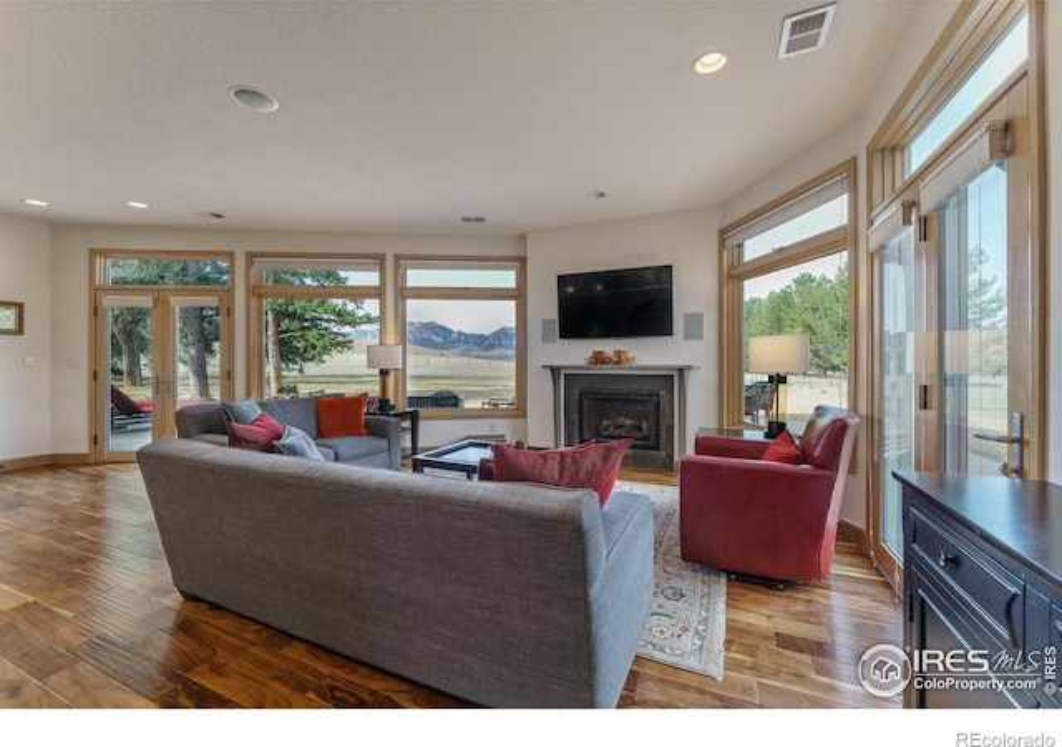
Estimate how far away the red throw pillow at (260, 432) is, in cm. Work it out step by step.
Edges: (228, 431), (284, 431)
Real span: about 33.3 cm
Apparent span = 284 - 228 = 56 px
Focal length: about 450 px
Depth = focal length * real span / apparent span = 450 * 33.3 / 56 = 267.6 cm
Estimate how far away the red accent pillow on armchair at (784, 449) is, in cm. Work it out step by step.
Edges: (763, 454), (801, 453)
Real span: about 20.4 cm
Apparent span = sqrt((801 - 763)^2 + (454 - 453)^2) = 38 px
Depth = focal length * real span / apparent span = 450 * 20.4 / 38 = 241.6 cm
